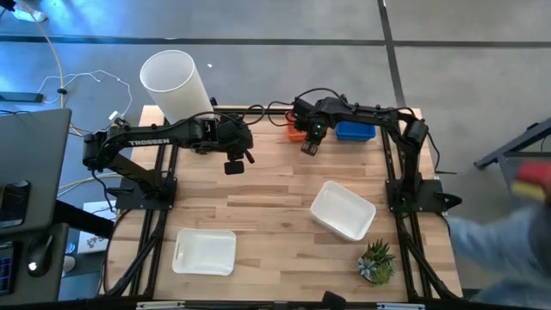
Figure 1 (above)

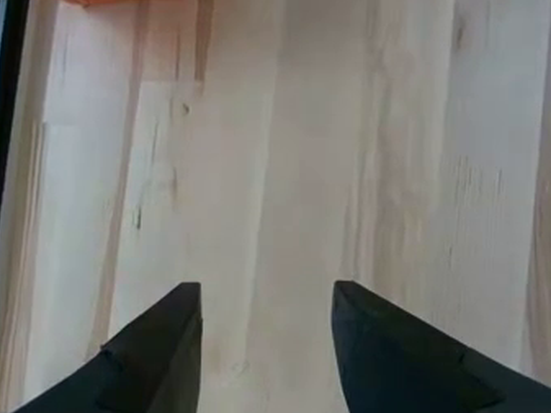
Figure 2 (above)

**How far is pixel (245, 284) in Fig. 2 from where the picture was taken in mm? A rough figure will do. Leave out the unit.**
297

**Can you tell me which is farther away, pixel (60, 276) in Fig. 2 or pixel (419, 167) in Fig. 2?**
pixel (60, 276) in Fig. 2

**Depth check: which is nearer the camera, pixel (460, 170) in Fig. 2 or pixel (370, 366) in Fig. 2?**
pixel (370, 366) in Fig. 2

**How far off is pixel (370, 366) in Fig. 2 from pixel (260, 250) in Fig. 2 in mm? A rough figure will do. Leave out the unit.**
212

